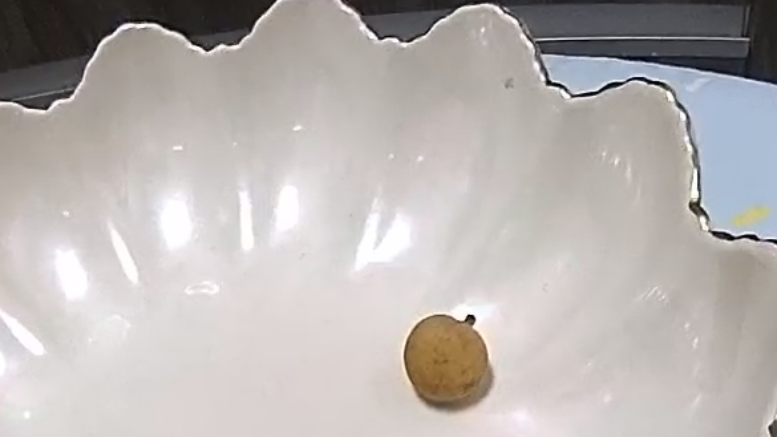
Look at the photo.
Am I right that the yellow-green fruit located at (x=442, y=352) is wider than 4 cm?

no

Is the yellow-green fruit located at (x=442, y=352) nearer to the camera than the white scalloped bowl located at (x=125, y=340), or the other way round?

yellow-green fruit

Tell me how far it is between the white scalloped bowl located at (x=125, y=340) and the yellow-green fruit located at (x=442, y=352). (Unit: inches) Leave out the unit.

4.3

